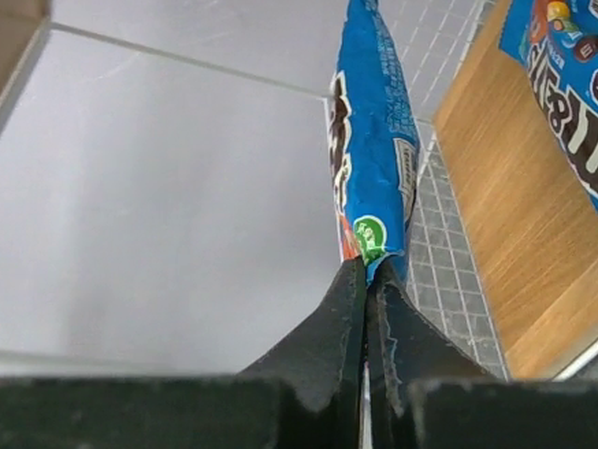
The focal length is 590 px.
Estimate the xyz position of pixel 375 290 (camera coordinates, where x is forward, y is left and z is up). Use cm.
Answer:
(11.5, -1.5, -1.3)

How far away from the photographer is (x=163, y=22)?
0.417m

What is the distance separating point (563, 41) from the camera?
19.7 cm

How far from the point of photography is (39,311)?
0.516 m

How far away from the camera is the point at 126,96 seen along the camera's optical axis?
17.28 inches

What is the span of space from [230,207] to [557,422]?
46.6 cm

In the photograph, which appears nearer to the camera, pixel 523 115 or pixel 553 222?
pixel 553 222

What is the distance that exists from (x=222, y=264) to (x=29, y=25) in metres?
0.264

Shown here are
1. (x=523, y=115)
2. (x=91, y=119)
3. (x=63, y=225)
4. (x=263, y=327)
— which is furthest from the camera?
(x=263, y=327)

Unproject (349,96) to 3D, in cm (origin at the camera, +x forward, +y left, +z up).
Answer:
(15.9, -1.4, 3.5)

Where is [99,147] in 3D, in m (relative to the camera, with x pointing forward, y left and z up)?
(0.455, 0.145, 0.057)

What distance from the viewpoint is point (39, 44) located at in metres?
0.311

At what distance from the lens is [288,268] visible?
1.723 ft

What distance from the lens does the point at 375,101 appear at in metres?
0.155

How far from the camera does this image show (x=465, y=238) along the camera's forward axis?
0.998 ft

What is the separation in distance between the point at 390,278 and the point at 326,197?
1.223 ft

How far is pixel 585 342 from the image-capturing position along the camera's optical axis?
214 mm

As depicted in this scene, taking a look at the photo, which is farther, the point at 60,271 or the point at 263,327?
the point at 263,327

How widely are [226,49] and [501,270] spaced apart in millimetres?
263

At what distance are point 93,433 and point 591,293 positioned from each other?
0.697 feet

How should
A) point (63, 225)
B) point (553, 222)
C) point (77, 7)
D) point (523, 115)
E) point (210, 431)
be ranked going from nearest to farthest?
point (210, 431) → point (553, 222) → point (523, 115) → point (77, 7) → point (63, 225)

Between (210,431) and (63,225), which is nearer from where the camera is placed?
(210,431)

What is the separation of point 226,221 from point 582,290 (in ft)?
1.077
